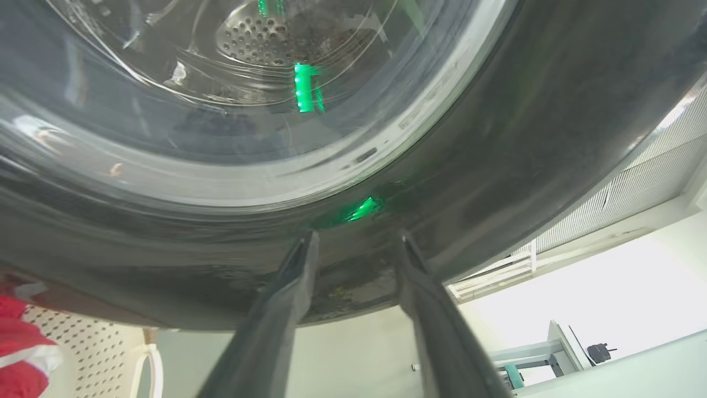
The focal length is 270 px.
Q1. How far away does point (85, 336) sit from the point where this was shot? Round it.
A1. About 33 cm from the camera.

